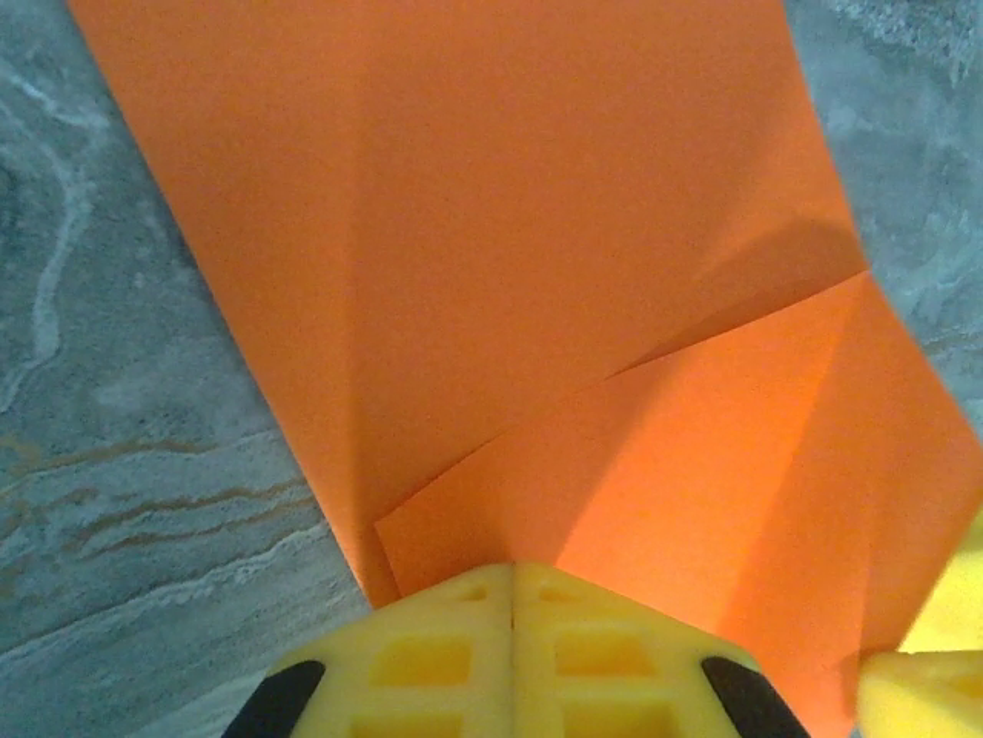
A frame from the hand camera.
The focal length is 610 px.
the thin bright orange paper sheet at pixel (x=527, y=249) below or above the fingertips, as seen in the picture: above
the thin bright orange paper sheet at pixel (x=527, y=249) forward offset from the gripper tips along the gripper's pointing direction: 1.5 cm
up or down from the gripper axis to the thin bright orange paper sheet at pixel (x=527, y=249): up
